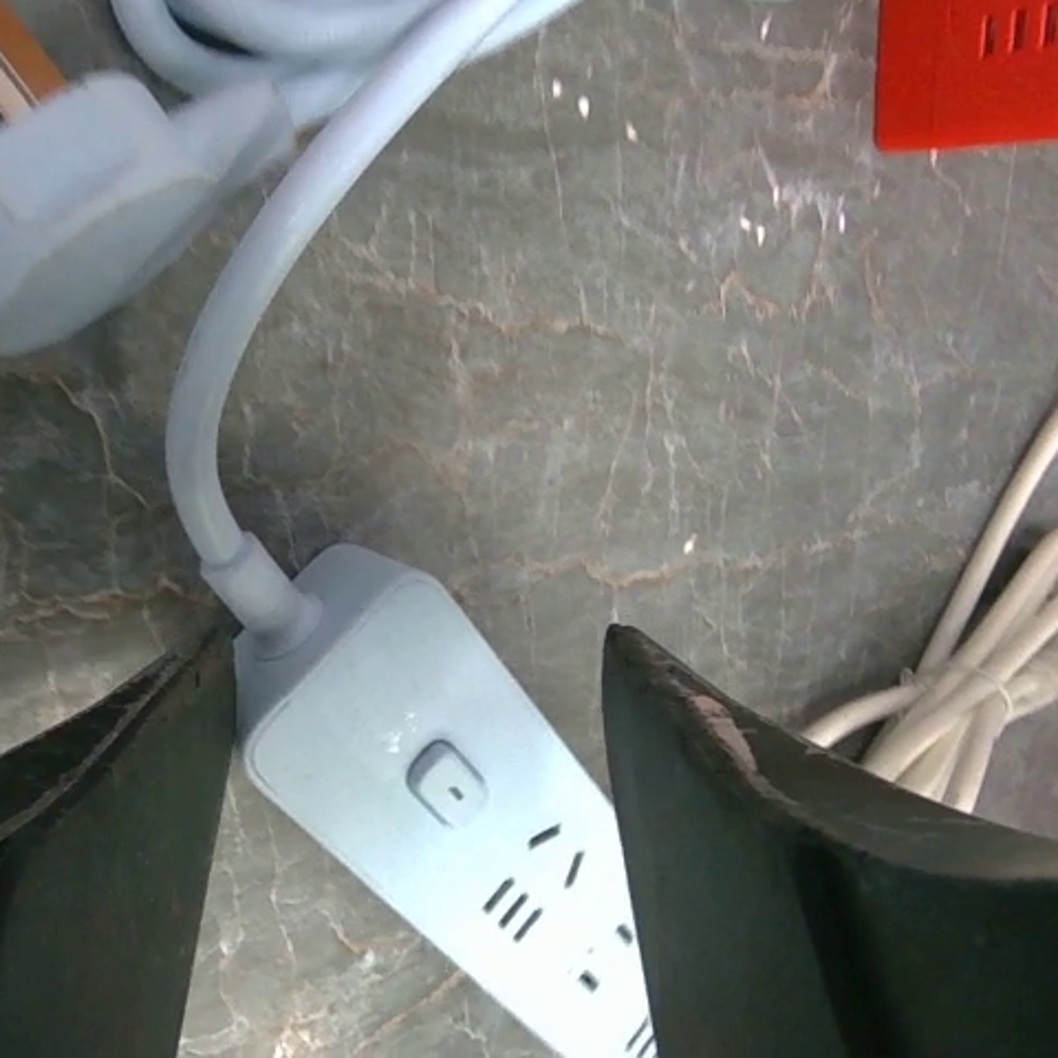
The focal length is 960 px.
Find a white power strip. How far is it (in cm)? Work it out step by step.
Position in the image: (408, 759)
Opposite edges: (392, 905), (553, 733)
Apparent span = √((553 − 392)² + (905 − 733)²) = 236 px
Actual span ≈ 4.1 cm
Depth = focal length × actual span ÷ apparent span = 960 × 4.1 ÷ 236 = 16.7 cm
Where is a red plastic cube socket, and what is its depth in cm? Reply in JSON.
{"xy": [1006, 71], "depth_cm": 20.5}
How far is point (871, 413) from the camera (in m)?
0.26
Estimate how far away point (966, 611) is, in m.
0.31
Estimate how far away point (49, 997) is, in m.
0.08
